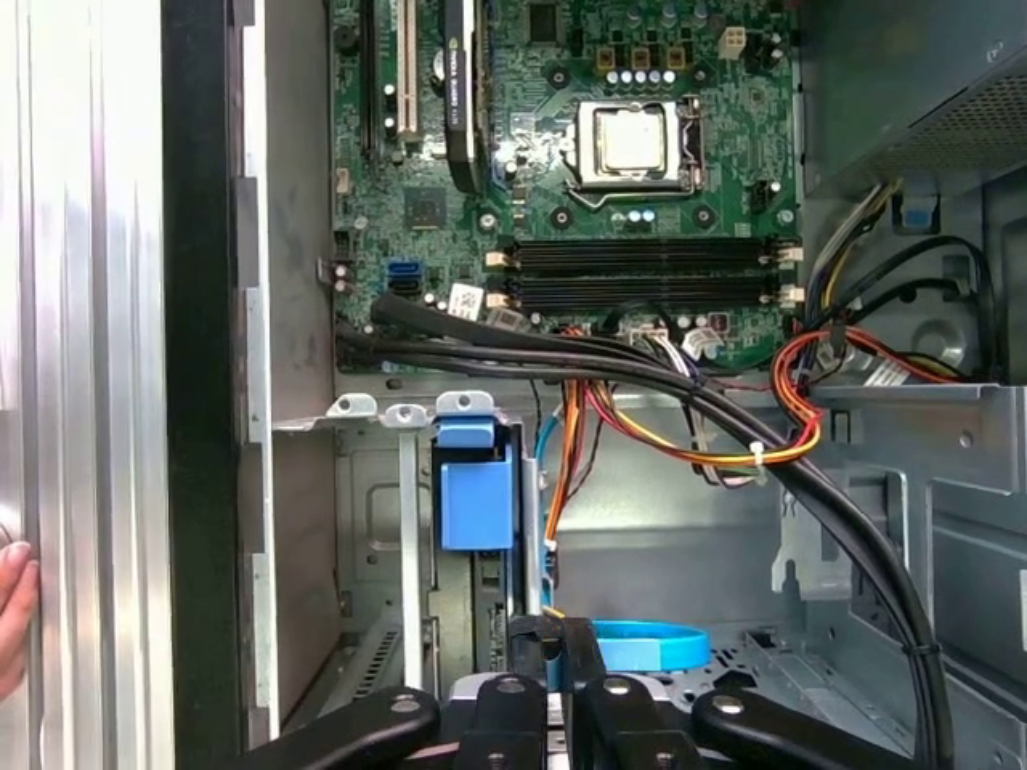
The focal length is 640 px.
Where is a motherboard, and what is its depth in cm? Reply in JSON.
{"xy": [554, 164], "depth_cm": 33.3}
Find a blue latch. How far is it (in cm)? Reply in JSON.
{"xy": [475, 490], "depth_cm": 19.1}
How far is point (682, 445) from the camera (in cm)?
35.1
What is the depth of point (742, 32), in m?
0.32
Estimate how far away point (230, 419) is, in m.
0.17
